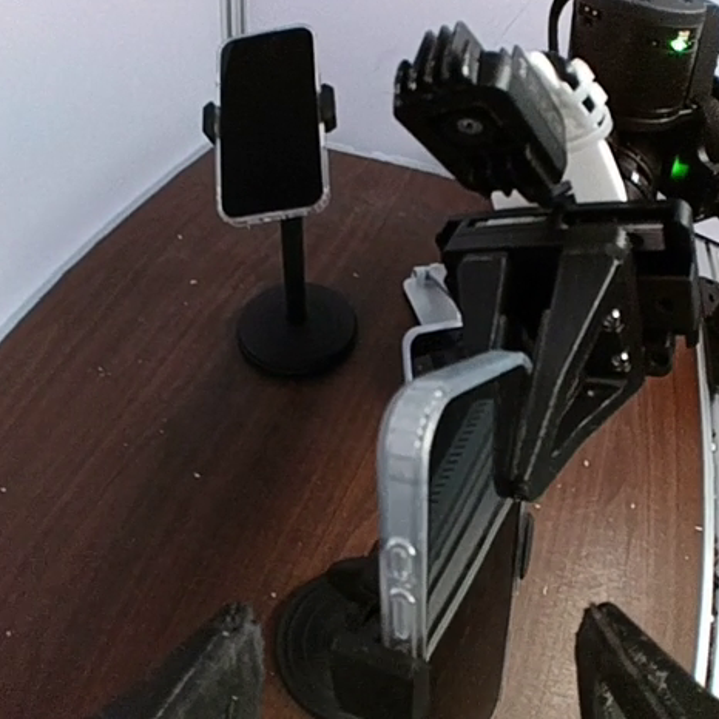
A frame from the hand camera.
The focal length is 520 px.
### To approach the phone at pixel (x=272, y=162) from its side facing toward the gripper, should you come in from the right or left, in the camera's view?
right

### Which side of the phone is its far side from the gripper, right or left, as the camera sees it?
left

